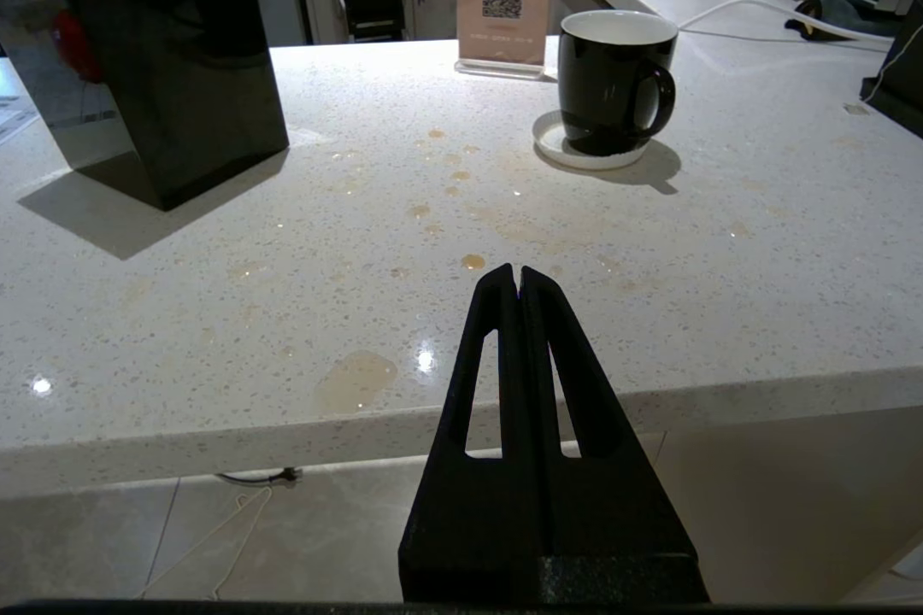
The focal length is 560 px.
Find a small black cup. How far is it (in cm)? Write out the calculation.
Location: (618, 43)
Endpoints: (559, 82), (673, 82)
Apparent size = 673 - 559 = 114 px
True size ≈ 9.3 cm
Distance = focal length * true size / apparent size = 560 * 9.3 / 114 = 45.7 cm
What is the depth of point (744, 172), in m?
0.465
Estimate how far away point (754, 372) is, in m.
0.303
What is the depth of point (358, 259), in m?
0.380
